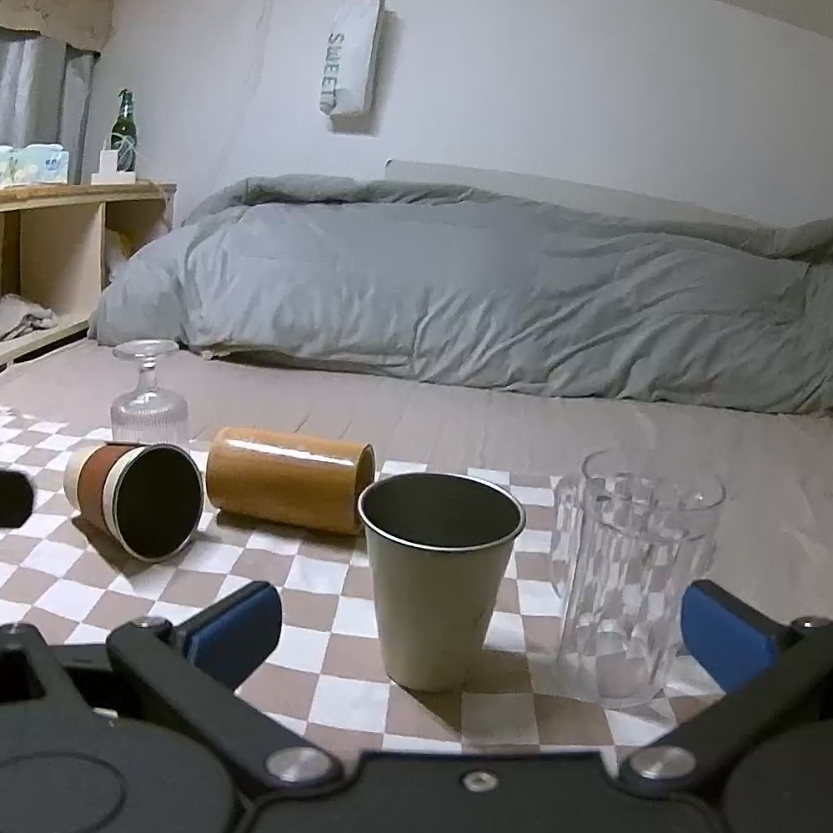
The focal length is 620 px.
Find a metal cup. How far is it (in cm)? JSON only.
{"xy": [442, 615], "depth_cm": 29.4}
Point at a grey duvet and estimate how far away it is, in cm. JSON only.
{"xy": [442, 283], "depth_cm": 115.0}
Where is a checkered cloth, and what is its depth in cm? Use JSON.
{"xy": [327, 694], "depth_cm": 30.7}
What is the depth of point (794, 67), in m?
1.300
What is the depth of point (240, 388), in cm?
97.2
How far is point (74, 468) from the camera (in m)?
0.393
